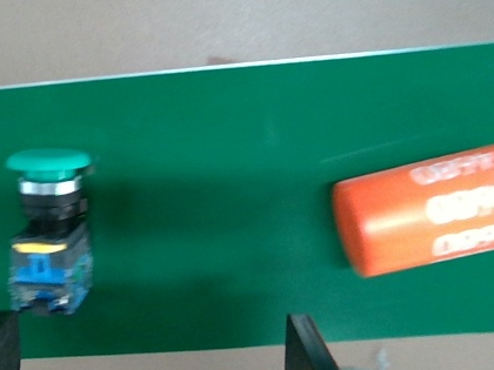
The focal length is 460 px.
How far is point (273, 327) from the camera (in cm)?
24.0
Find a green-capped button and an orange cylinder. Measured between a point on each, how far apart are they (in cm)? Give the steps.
Green-capped button: at (44, 165), depth: about 21.8 cm
Orange cylinder: at (487, 199), depth: about 20.0 cm
Gap in the image plane: about 20.2 cm
Depth gap = 21.8 - 20.0 = 1.8 cm
Distance = sqrt(gap in the image plane^2 + depth gap^2) = sqrt(20.2^2 + 1.8^2) = 20.3 cm
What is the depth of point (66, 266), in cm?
21.4
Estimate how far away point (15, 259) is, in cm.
21.6
